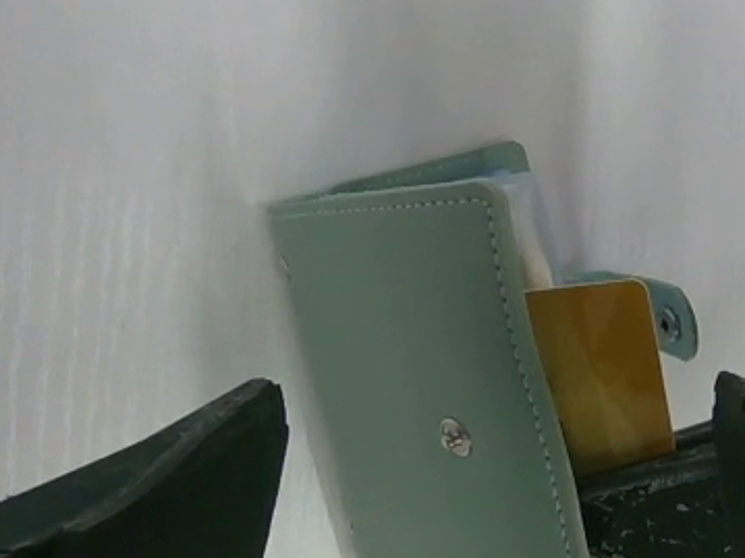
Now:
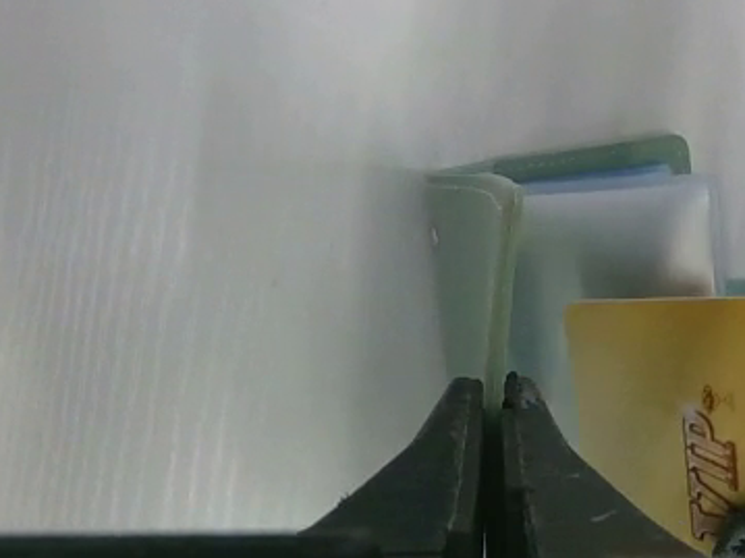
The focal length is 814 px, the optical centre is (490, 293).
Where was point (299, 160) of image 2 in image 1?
[138, 205]
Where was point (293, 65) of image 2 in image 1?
[121, 114]
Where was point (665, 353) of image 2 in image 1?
[491, 358]
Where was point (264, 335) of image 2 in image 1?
[122, 377]
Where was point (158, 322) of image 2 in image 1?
[11, 377]
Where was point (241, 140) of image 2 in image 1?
[76, 192]
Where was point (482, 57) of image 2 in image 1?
[313, 87]
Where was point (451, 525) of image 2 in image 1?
on the gripper
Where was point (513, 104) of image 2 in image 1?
[350, 129]
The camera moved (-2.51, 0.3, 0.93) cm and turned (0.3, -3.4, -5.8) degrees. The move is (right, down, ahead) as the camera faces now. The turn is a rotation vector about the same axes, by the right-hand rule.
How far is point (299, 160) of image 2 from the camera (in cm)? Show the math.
Same point in image 1: (138, 205)
Lens distortion: small
Corrected for the turn = (138, 205) rotated by (-0.3, 3.4, 5.8) degrees = (204, 179)
Disparity in x = 204 - 299 = -95 px
Pixels from centre = 204 - 490 = -286 px
Depth = (focal length * move right - pixels from centre * move ahead) / disparity = (814 * (-2.51) - (-286) * 0.93) / (-95) = (-2043.14 - (-265.98)) / (-95) = -1777.16 / (-95) = 18.7 cm
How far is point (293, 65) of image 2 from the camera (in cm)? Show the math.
Same point in image 1: (121, 114)
Lens distortion: small
Corrected for the turn = (121, 114) rotated by (-0.3, 3.4, 5.8) degrees = (197, 90)
Disparity in x = 197 - 293 = -96 px
Pixels from centre = 197 - 490 = -293 px
Depth = (focal length * move right - pixels from centre * move ahead) / disparity = (814 * (-2.51) - (-293) * 0.93) / (-96) = (-2043.14 - (-272.49)) / (-96) = -1770.65 / (-96) = 18.4 cm
